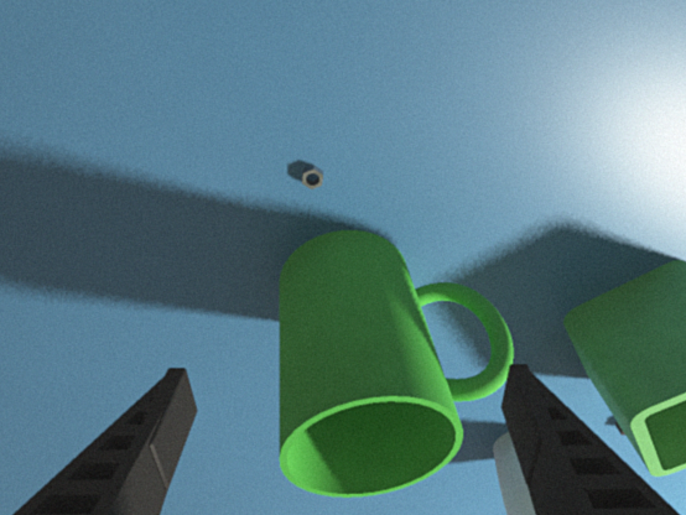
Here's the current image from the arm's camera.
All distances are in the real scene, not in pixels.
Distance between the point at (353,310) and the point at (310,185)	65 millimetres
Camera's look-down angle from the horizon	51°
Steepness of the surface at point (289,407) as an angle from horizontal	90°
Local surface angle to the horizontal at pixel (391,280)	90°
